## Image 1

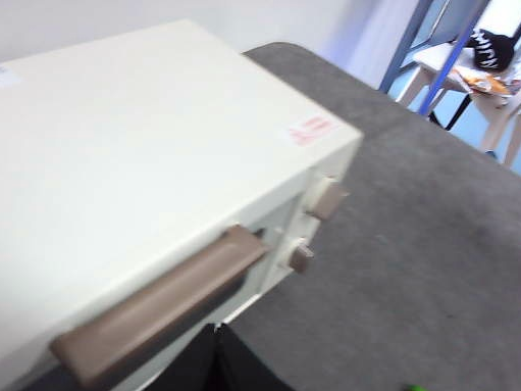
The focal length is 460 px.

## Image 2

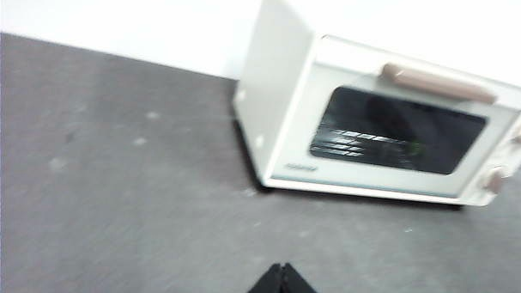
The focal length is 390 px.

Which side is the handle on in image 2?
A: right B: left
A
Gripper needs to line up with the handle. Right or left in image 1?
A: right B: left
B
